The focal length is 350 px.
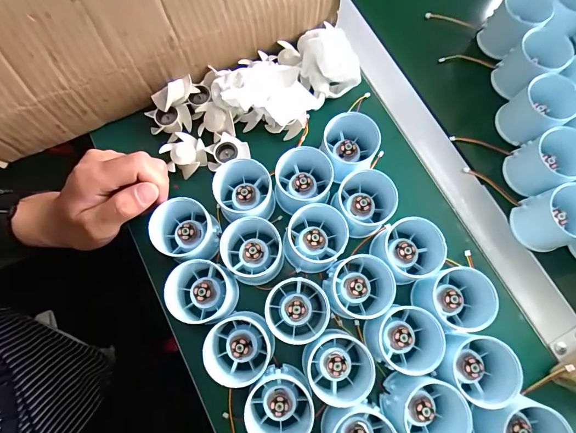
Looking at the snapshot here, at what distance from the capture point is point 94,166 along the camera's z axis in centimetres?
27.6

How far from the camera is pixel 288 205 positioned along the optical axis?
34.7 cm

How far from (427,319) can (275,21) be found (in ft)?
1.062

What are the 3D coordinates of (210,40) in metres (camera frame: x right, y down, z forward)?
(-0.075, -0.171, 0.337)

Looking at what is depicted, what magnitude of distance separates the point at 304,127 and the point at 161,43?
157 millimetres

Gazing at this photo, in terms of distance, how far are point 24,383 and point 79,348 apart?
0.069 meters

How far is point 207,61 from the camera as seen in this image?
36.1cm

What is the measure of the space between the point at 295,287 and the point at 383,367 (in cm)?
10.5

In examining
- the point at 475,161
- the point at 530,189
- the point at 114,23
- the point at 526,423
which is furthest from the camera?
the point at 475,161

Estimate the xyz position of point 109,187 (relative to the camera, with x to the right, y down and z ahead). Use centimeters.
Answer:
(-14.3, -2.4, 27.9)

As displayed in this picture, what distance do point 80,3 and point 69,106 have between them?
0.296ft

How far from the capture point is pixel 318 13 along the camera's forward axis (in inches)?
14.53

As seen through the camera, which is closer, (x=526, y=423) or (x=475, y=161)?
(x=526, y=423)

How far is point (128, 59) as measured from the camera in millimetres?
321

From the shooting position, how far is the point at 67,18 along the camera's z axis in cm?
29.0

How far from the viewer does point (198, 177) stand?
356 millimetres

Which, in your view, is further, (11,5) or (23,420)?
(23,420)

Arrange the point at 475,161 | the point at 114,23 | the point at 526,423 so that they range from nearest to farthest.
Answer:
the point at 526,423 → the point at 114,23 → the point at 475,161

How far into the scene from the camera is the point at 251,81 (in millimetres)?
332

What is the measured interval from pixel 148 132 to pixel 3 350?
0.293 meters

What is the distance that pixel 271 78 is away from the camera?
0.339 metres

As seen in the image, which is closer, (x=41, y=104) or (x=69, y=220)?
(x=69, y=220)

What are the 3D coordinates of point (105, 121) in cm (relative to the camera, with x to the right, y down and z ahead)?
(-19.2, -10.0, 36.4)
